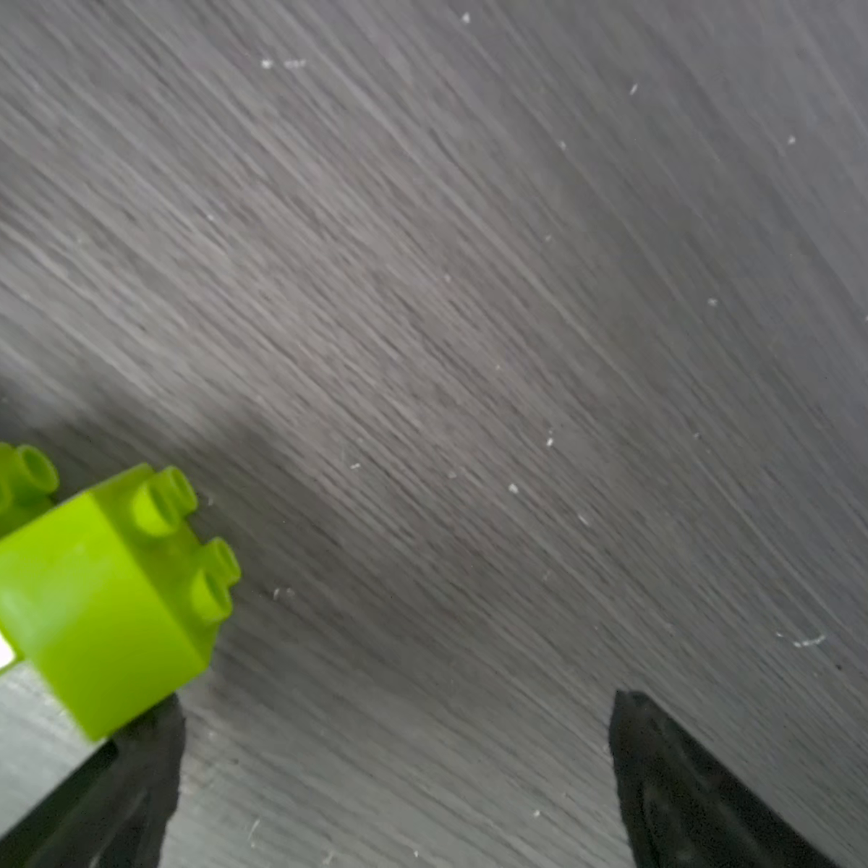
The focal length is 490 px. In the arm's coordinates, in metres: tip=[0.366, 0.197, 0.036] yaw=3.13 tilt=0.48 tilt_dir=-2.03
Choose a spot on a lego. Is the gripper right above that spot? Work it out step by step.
Lego: at (100, 589)
Going straight down, the gripper lands at: (403, 666)
Gap right in the image ~ -0.051 m
Gap up in the image ~ 0.029 m
Image right, in the arm's axes = (cos(yaw), sin(yaw)) = (cos(3.13), sin(3.13)) = (-1.000, 0.012)
Image up, in the arm's axes = (-sin(yaw), cos(yaw)) = (-0.012, -1.000)
Move = gap right * image right + gap up * image up = -0.051 * (-1.000, 0.012) + 0.029 * (-0.012, -1.000) = (0.051, -0.030) m
Target = tip + move = (0.366, 0.197) + (0.051, -0.030) = (0.417, 0.167) m
Distance to move = sqrt(0.051**2 + (-0.030)**2) = 0.059 m
Lined up (within 0.02 m)? 0.059 >= 0.02, so no
